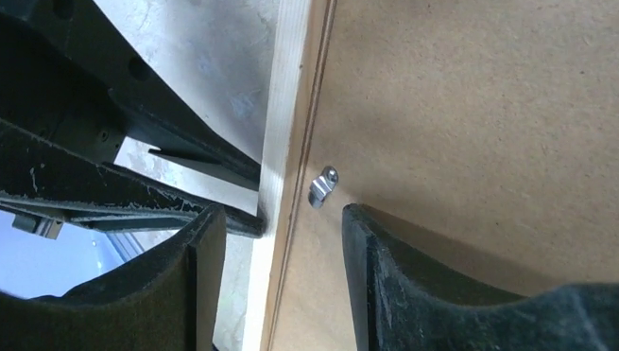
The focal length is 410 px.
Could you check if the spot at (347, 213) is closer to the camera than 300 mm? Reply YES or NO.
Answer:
YES
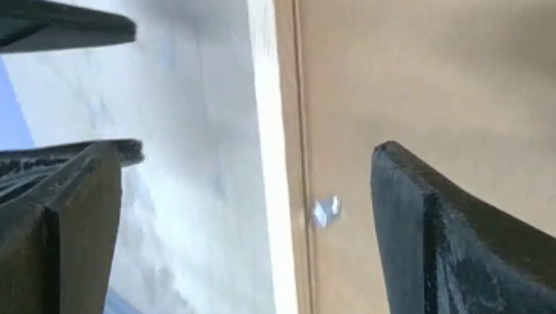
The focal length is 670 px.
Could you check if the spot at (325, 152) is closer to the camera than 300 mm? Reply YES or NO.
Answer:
YES
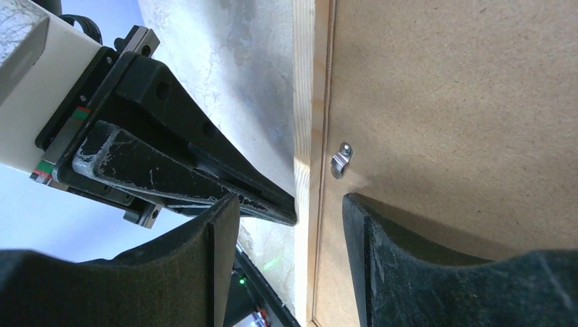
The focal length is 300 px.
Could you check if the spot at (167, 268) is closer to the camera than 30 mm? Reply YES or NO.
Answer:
NO
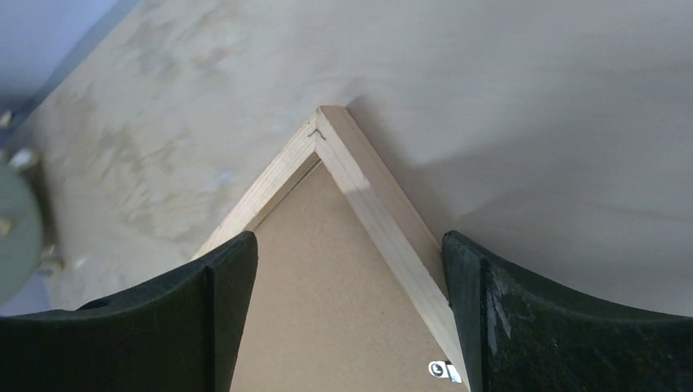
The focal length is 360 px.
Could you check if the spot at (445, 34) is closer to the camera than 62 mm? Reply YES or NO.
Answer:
NO
